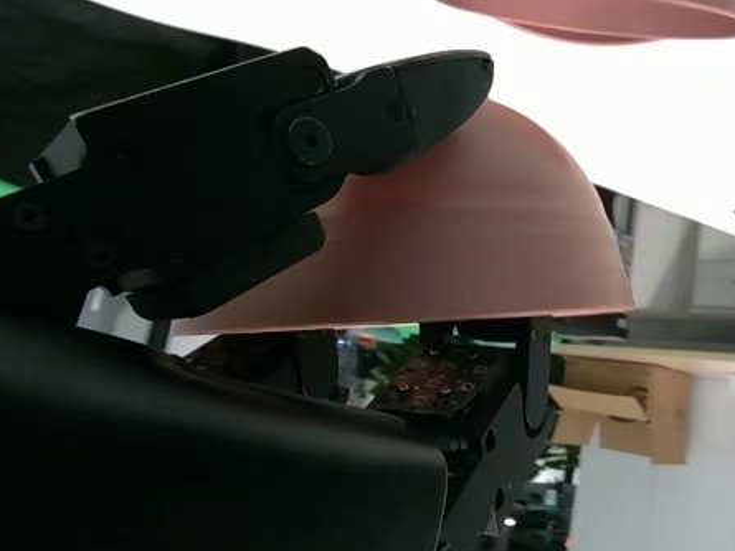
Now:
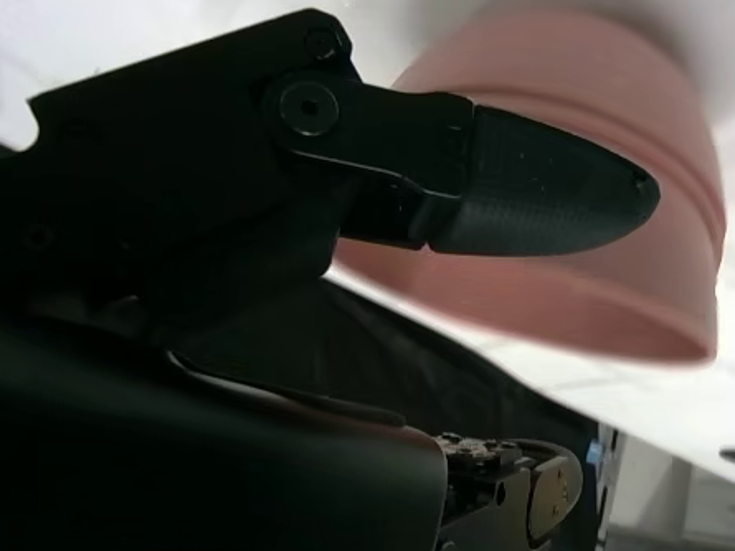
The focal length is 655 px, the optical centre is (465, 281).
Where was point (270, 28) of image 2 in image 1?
on the gripper
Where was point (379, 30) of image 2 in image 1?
out of view
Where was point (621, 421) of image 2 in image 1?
[644, 192]
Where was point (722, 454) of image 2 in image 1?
out of view
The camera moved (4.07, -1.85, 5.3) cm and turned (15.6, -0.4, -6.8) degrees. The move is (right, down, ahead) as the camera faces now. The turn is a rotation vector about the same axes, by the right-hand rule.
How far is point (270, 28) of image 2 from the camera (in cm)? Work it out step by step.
Match in image 1: it moves with the camera, so can't triangulate
Estimated depth ~ 9.7 cm
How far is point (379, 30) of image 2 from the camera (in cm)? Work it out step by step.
Match in image 1: out of view, so can't triangulate
Estimated depth ~ 24.2 cm
